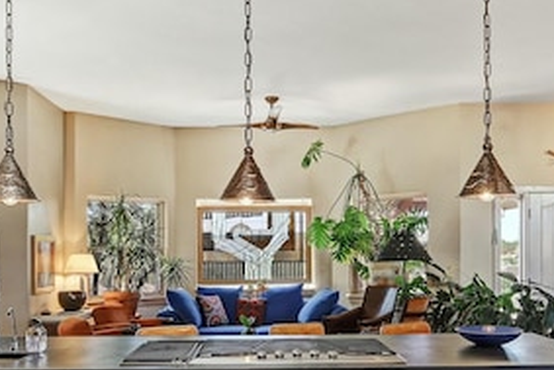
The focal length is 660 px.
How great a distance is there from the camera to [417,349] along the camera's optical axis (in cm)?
307

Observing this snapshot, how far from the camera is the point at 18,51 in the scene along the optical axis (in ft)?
18.1

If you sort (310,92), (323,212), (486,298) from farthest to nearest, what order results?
(323,212)
(310,92)
(486,298)

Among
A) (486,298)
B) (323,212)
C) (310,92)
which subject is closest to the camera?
(486,298)

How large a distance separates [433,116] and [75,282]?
4425mm

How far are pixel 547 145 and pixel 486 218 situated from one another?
98 cm

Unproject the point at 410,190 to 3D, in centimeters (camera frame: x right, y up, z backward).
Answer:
(152, -8, -760)

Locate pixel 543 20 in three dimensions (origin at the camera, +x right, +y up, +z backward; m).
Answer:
(1.84, 1.12, -4.76)

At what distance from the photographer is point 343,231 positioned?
24.8ft

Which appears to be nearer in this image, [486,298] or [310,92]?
[486,298]

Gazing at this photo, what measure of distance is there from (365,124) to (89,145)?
3.31 meters

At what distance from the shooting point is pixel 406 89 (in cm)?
670

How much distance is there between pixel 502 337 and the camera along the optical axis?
3.08 meters

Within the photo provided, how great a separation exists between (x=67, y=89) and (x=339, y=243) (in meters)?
3.37

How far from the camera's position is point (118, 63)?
5864mm

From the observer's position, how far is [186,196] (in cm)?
859

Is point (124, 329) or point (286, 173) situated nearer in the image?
point (124, 329)

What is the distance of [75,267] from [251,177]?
442 cm

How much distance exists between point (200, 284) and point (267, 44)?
4.08 metres

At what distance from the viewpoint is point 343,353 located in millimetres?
2893

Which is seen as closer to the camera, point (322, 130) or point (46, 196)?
point (46, 196)

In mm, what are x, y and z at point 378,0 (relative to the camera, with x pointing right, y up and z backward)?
(661, 1181, -4464)

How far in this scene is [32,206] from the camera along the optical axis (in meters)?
6.73
